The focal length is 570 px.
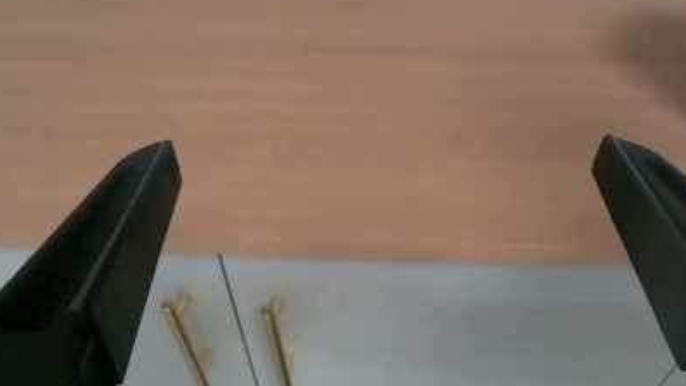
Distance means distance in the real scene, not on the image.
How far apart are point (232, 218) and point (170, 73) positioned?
0.734 ft

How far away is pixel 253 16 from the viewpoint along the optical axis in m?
0.657

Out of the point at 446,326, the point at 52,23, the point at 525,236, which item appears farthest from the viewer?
the point at 52,23

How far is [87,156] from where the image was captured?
0.479m

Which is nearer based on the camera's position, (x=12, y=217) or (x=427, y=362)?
(x=12, y=217)

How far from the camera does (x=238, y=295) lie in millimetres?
482

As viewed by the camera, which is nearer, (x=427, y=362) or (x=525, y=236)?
(x=525, y=236)

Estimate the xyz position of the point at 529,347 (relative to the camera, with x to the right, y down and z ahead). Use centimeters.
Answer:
(17.4, 14.4, 52.8)

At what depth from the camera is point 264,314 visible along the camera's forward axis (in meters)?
0.469

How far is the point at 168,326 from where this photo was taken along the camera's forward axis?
20.61 inches

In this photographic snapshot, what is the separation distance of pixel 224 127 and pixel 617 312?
376mm

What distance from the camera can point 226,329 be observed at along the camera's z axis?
1.743ft

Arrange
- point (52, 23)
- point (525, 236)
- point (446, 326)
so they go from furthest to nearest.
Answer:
1. point (52, 23)
2. point (446, 326)
3. point (525, 236)

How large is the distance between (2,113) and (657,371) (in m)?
0.679

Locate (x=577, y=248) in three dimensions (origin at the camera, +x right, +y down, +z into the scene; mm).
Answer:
(168, 39, 402)

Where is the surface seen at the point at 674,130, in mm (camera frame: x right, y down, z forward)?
(294, -56, 493)

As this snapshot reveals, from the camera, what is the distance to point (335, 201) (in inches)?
17.17

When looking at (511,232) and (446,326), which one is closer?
(511,232)

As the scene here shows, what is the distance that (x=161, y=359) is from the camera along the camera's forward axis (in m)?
0.583

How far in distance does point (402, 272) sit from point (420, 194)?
62 mm

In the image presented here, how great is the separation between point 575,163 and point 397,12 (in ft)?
0.987

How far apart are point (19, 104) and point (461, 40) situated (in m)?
0.452

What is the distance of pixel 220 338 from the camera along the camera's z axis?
21.42 inches
